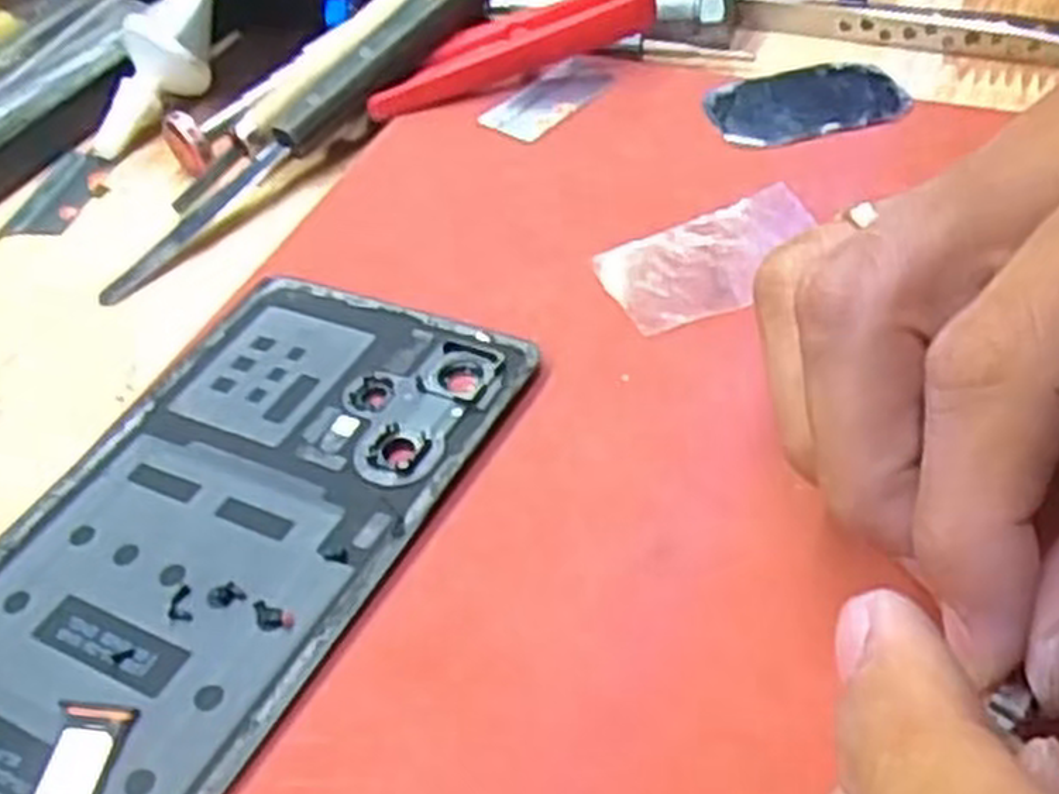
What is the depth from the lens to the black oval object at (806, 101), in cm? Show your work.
Edge pixels: (711, 124), (899, 86)
Actual size parallel to the image plane ≈ 5.0 cm
Size in the image = √((899 - 711)² + (124 - 86)²) = 192 px
Focal length ≈ 1110 px
Distance from the camera = focal length · actual size / size in the image = 1110 · 5.0 / 192 = 28.9 cm
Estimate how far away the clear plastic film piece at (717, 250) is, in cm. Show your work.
Edge pixels: (612, 299), (814, 221)
Actual size parallel to the image plane ≈ 4.8 cm
Size in the image = √((814 - 612)² + (299 - 221)²) = 217 px
Distance from the camera = focal length · actual size / size in the image = 1110 · 4.8 / 217 = 24.6 cm
